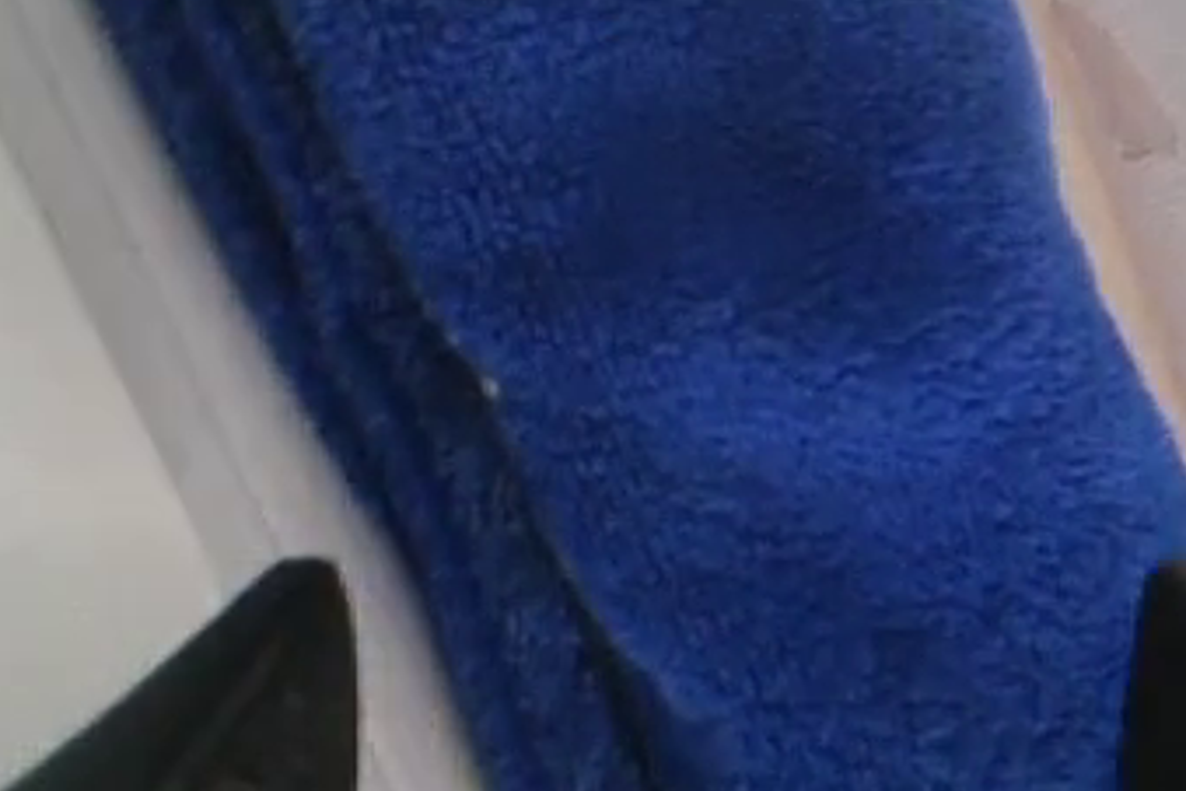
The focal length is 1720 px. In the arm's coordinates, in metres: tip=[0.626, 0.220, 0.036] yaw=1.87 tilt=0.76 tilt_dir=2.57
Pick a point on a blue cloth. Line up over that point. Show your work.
Blue cloth: pixel (701, 334)
Spot straight below the gripper: (626, 652)
Error right in the image ≈ 0.001 m
Error up in the image ≈ 0.025 m
Image right, in the arm's axes = (cos(yaw), sin(yaw)) = (cos(1.87), sin(1.87)) = (-0.295, 0.956)
Image up, in the arm's axes = (-sin(yaw), cos(yaw)) = (-0.956, -0.295)
Move = error right × image right + error up × image up = 0.001 × (-0.295, 0.956) + 0.025 × (-0.956, -0.295) = (-0.024, -0.006) m
New position = tip + move = (0.626, 0.220) + (-0.024, -0.006) = (0.602, 0.214) m
Distance to move = √((-0.024)² + (-0.006)²) = 0.025 m
Lined up before moving (within 0.02 m)? 0.025 ≥ 0.02, so no
